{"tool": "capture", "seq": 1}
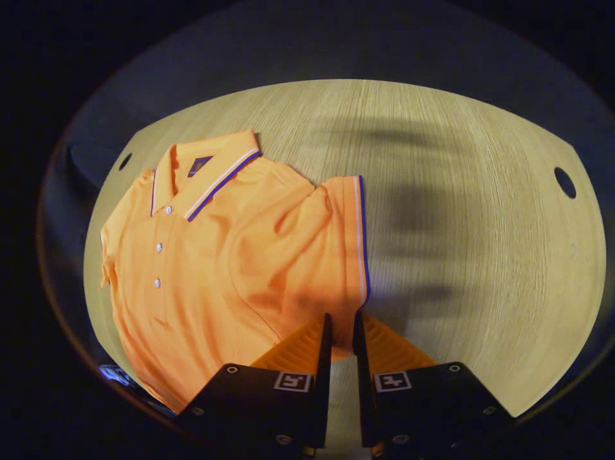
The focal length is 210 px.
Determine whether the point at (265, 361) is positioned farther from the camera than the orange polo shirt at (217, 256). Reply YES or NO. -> NO.
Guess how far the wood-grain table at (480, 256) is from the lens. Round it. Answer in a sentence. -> The depth is 12 centimeters.
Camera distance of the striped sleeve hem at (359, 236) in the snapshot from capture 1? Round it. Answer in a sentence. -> The depth is 15 centimeters.
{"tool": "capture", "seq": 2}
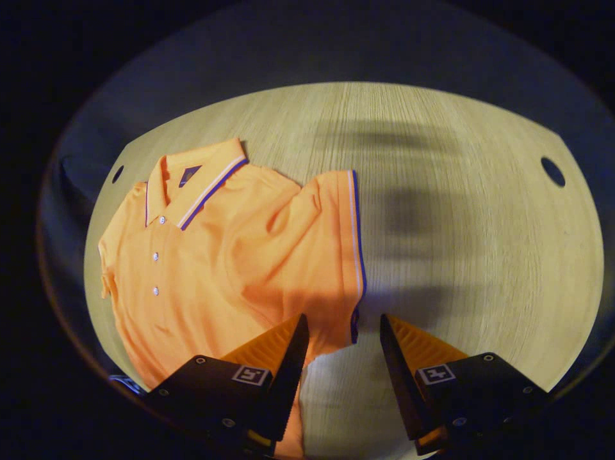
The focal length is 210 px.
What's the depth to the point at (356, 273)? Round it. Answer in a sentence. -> It's 14 centimeters away.
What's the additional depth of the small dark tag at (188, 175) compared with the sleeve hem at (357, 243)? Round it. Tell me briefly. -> Roughly 7 centimeters.
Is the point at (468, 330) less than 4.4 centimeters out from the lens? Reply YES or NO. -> NO.
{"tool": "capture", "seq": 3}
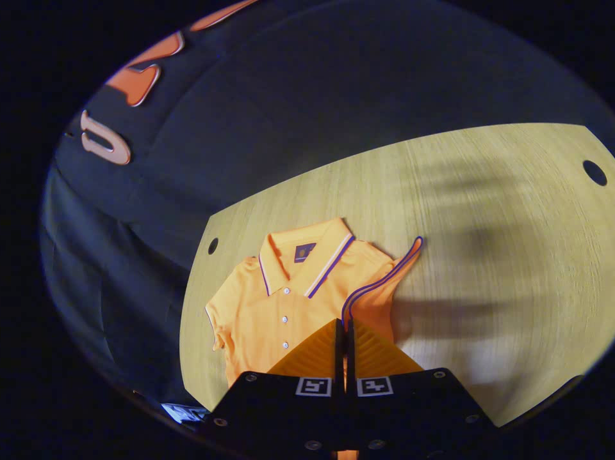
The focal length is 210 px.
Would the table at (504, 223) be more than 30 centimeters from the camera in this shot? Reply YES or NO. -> NO.
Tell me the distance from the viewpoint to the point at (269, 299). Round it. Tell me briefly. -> About 29 centimeters.
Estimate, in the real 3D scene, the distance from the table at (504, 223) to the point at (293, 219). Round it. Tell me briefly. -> Around 31 centimeters.
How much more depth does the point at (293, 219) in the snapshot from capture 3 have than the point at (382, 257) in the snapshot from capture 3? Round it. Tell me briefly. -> Estimated 14 centimeters.
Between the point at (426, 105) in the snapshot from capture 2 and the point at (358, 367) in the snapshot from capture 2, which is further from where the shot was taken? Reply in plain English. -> The point at (426, 105) in the snapshot from capture 2, by depth.
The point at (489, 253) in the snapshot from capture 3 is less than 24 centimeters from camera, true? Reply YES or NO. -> YES.
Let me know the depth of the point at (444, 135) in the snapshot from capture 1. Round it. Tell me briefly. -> Depth: 16 centimeters.
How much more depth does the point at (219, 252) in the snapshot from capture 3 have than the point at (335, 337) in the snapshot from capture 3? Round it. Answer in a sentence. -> It's 37 centimeters farther away.
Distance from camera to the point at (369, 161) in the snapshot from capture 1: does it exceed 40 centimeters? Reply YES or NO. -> NO.
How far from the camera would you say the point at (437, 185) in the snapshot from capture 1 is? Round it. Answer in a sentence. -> I'd say 15 centimeters.
